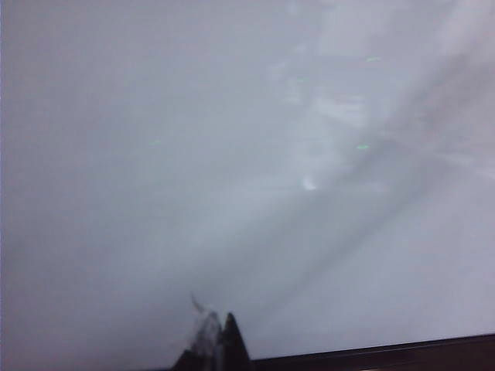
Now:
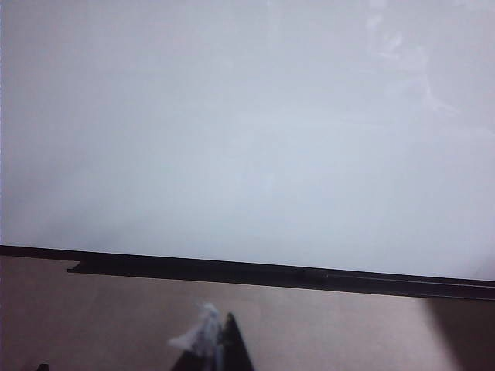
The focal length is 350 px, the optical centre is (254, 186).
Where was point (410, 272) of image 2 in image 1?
[320, 351]
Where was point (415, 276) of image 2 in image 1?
[325, 353]
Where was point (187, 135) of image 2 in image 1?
[104, 264]
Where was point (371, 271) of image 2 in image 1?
[288, 356]
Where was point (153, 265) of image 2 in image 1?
out of view
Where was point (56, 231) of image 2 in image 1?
out of view
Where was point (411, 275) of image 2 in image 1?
[321, 353]
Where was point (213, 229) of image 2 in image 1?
[138, 343]
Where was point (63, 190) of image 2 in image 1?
out of view
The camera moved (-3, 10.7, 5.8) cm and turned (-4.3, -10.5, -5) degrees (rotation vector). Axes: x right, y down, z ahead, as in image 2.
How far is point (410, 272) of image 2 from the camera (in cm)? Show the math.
Same point in image 1: (320, 351)
Lens distortion: small
With the camera's turn undone = (320, 351) rotated by (4.3, 10.5, 5) degrees = (372, 335)
Shift in y = 335 − 272 = 63 px
Pixels from centre = 335 − 186 = 149 px
Depth = (focal length × move down − pixels from centre × move ahead) / shift = (350 × 10.7 − 149 × 5.8) / 63 = (3745 − 864.2) / 63 = 2880.8 / 63 = 45.7 cm
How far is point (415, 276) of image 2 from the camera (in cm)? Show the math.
Same point in image 1: (325, 353)
Lens distortion: small
With the camera's turn undone = (325, 353) rotated by (4.3, 10.5, 5) degrees = (377, 338)
Shift in y = 338 − 276 = 62 px
Pixels from centre = 338 − 186 = 152 px
Depth = (focal length × move down − pixels from centre × move ahead) / shift = (350 × 10.7 − 152 × 5.8) / 62 = (3745 − 881.6) / 62 = 2863.4 / 62 = 46.2 cm
